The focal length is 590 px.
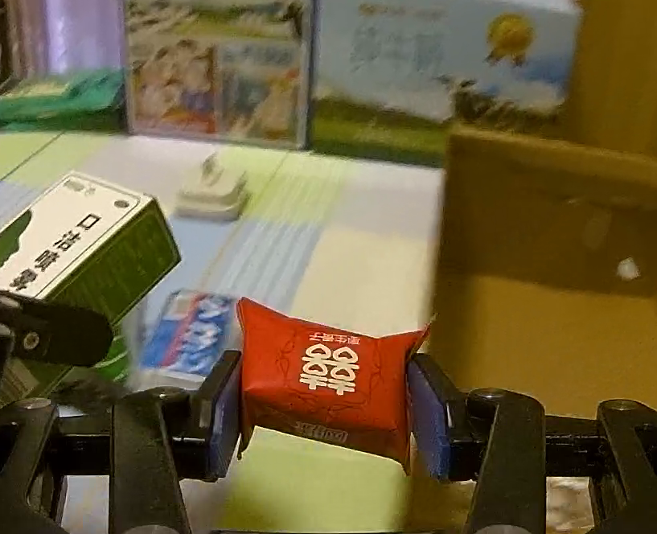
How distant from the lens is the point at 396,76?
1.997ft

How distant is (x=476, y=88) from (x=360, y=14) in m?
0.143

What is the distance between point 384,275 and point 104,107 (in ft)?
1.341

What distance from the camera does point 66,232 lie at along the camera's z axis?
0.192m

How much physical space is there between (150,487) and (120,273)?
0.435ft

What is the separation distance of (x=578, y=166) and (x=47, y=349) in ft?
1.298

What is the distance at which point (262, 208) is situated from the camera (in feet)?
1.892

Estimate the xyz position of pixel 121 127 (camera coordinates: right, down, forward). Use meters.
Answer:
(-0.255, -0.169, 0.700)

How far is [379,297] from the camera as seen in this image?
48.1cm

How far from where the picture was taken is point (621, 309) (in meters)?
0.472

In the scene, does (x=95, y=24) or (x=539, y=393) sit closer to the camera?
(x=539, y=393)

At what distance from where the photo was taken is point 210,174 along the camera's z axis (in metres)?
0.556

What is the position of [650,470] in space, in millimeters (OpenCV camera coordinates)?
(42, 28, 69)

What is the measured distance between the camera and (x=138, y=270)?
19.6 cm

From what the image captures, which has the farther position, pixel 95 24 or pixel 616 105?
pixel 95 24

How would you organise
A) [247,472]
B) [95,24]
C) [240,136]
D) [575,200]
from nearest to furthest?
[247,472] < [575,200] < [240,136] < [95,24]

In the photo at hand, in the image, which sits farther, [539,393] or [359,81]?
[359,81]

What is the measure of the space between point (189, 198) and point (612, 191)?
0.369m

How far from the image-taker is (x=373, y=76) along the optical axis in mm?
613

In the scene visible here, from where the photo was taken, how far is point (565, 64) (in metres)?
0.567

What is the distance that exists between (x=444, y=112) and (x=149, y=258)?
0.489 meters

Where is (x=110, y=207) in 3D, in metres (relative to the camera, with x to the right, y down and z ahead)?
(-0.075, -0.020, 0.197)

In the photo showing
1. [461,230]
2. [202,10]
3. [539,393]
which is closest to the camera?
[539,393]
